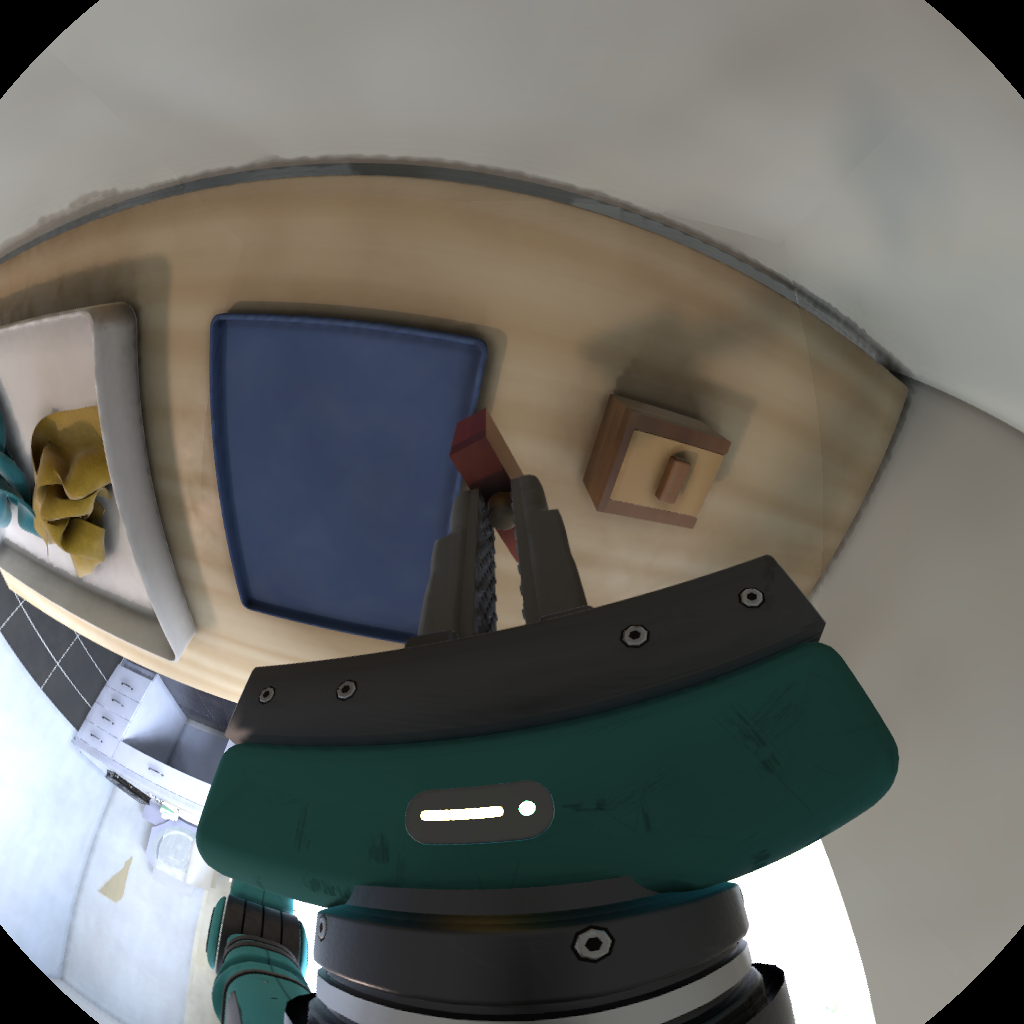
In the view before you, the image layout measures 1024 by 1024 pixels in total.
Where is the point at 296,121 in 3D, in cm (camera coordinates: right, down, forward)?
(-10.4, -18.8, 10.3)

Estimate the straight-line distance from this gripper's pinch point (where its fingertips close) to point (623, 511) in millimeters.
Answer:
112

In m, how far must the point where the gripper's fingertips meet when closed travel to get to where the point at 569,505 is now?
0.139

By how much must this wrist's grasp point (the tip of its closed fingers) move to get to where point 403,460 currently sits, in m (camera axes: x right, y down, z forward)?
(-0.068, -0.032, 0.103)

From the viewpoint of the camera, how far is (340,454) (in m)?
0.250

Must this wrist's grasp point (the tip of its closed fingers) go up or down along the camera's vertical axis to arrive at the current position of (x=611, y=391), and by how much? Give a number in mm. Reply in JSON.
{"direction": "up", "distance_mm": 75}

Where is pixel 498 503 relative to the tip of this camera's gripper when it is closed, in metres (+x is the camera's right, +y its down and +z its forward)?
(-0.001, -0.001, -0.007)

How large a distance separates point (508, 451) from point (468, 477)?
40 mm

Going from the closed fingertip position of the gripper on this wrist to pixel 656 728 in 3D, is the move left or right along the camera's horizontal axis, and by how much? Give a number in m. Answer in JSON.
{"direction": "right", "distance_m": 0.022}

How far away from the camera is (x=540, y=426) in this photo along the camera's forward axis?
25.4 centimetres

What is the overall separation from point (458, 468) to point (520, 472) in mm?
49

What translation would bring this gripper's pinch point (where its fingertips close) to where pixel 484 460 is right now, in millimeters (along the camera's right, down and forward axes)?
(-6, -17, -6)

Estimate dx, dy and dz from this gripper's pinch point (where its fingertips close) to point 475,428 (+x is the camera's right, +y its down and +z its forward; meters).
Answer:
(-0.011, -0.031, 0.006)

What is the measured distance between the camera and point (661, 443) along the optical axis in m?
0.216

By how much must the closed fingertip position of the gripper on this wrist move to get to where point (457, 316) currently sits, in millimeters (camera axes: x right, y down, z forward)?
(-29, -114, 63)

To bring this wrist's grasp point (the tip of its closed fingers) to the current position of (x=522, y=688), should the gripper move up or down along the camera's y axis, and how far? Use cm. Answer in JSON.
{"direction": "down", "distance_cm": 2.9}

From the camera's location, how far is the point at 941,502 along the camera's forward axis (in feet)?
0.689

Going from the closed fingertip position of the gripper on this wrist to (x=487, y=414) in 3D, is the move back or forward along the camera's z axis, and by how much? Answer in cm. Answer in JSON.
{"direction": "forward", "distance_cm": 2.1}

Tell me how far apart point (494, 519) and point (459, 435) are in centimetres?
4.0

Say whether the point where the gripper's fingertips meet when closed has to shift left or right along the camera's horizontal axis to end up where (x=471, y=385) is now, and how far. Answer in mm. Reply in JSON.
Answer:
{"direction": "left", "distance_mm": 21}
